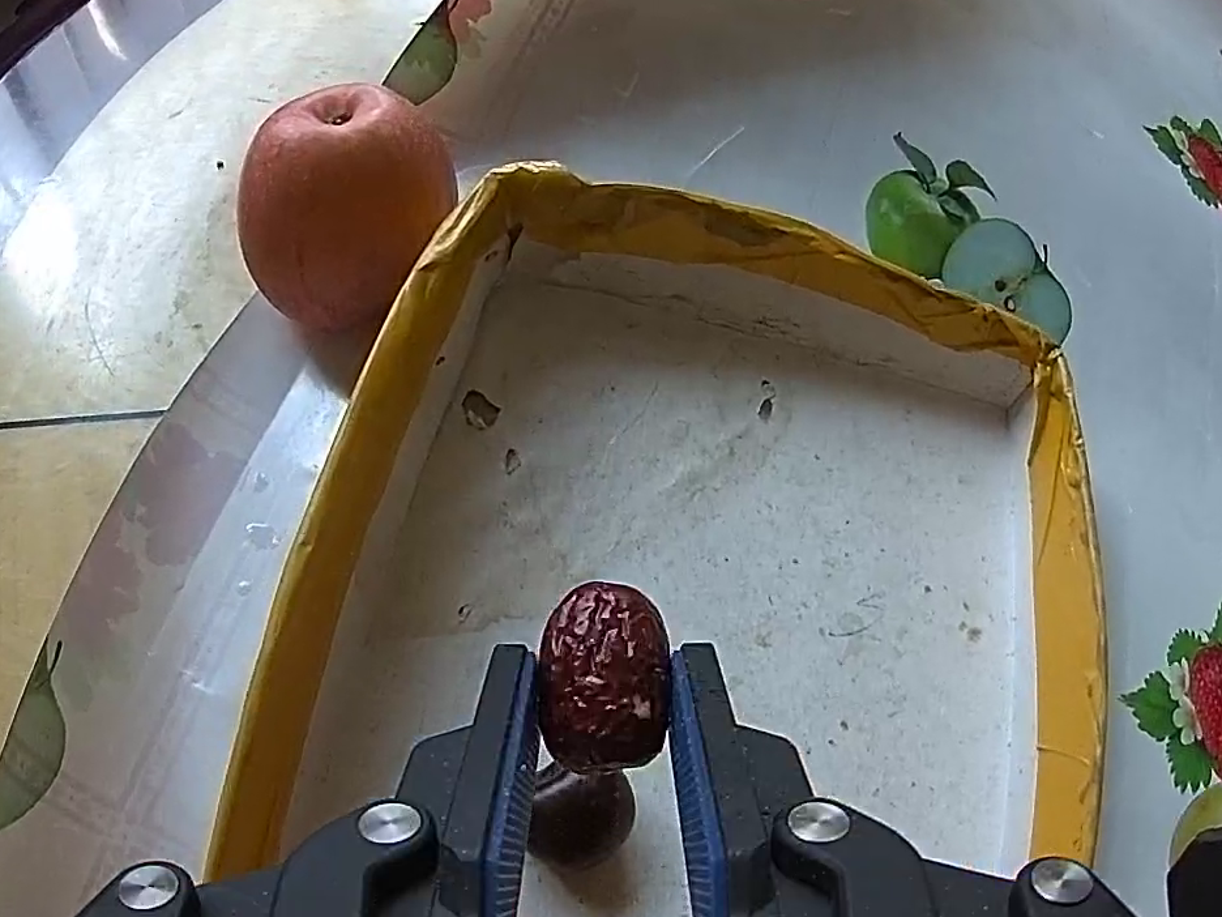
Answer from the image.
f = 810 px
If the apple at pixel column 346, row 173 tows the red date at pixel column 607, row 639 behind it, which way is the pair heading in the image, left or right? left
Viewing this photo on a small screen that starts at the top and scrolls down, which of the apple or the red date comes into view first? the apple
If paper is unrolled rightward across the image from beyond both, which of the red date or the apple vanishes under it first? the apple
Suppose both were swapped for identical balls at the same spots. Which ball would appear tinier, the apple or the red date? the apple
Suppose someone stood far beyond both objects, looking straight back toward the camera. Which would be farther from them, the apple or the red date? the red date
